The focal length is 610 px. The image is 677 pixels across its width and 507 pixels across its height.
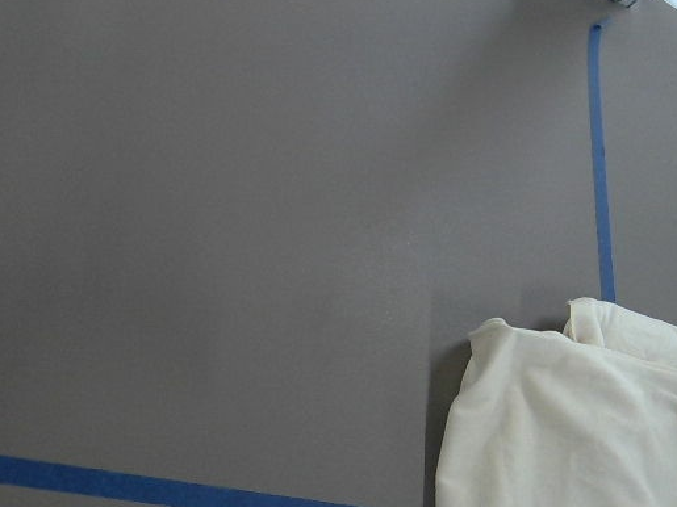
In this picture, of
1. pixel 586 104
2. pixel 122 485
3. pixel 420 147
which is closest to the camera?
pixel 122 485

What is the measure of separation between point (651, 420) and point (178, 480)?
23.3 cm

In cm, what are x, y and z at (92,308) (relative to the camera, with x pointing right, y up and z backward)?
(-10.5, -2.3, -25.6)

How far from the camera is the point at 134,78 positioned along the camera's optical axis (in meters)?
0.30

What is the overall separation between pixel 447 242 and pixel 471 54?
0.437 ft

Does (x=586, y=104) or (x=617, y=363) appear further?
(x=586, y=104)

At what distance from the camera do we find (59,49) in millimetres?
290

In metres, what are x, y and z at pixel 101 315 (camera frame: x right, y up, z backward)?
(-0.101, -0.027, -0.256)

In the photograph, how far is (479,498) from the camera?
27.5cm

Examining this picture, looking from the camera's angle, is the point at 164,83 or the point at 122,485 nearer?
the point at 122,485

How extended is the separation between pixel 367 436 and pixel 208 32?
0.22 m

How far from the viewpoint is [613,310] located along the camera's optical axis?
0.33m

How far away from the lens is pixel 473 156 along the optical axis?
363 millimetres

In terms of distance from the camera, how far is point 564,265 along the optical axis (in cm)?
36.1

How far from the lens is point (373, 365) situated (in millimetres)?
295

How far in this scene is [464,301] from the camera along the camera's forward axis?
32.8 centimetres

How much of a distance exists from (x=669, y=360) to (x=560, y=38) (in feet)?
0.74

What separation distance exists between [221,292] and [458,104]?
0.19m

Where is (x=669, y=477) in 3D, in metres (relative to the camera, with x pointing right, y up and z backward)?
(0.166, -0.112, -0.311)

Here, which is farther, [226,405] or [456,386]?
[456,386]

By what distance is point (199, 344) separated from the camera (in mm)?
267

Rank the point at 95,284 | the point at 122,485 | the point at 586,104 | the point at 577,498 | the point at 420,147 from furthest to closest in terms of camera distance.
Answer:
the point at 586,104, the point at 420,147, the point at 577,498, the point at 95,284, the point at 122,485

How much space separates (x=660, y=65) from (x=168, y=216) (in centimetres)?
37.8
